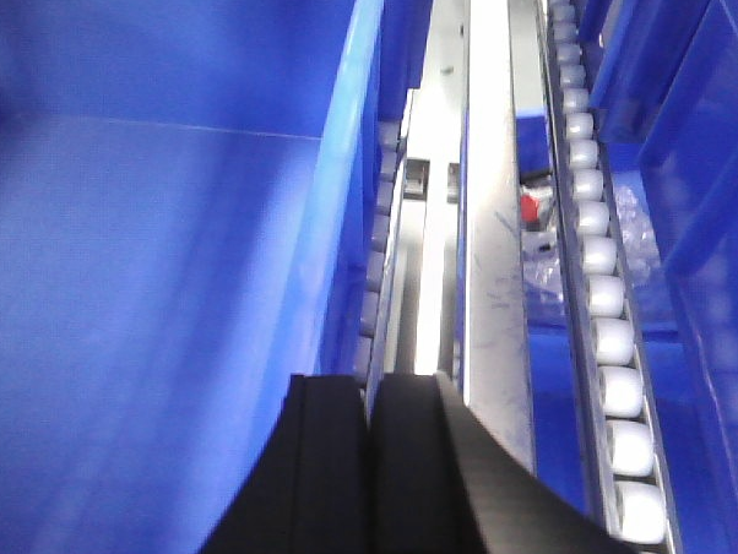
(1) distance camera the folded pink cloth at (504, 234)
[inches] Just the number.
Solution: no folded pink cloth in view
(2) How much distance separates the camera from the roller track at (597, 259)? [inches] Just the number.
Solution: 16.8
